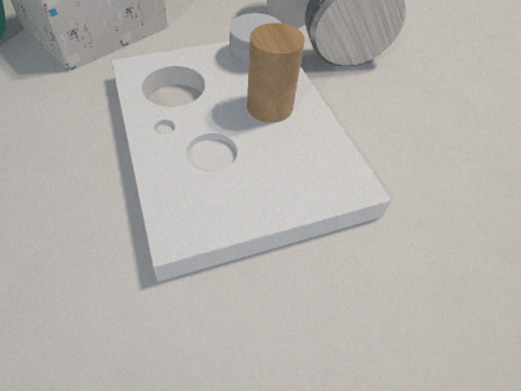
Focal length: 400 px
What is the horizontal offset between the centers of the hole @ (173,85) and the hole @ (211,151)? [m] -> 0.082
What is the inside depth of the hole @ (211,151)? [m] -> 0.007
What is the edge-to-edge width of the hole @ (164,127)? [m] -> 0.016
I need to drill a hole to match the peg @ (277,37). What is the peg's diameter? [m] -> 0.037
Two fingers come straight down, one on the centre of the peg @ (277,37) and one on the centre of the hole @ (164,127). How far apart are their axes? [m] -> 0.085
